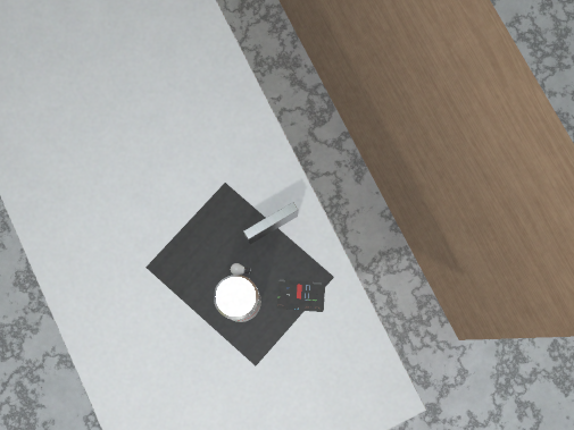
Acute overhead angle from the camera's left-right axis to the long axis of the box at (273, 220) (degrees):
31
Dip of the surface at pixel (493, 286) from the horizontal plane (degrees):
90
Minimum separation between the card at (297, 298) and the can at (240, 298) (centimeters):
2.9
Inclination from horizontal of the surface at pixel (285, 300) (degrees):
0
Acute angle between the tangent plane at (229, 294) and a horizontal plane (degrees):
0
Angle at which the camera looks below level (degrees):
76
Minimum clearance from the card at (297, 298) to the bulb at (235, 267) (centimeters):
5.4
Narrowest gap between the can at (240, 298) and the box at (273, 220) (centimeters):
7.1
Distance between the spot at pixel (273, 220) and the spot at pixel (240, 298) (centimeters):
16.5
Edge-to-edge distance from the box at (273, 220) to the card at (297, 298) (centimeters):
8.5
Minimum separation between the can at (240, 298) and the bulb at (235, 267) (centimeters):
1.1
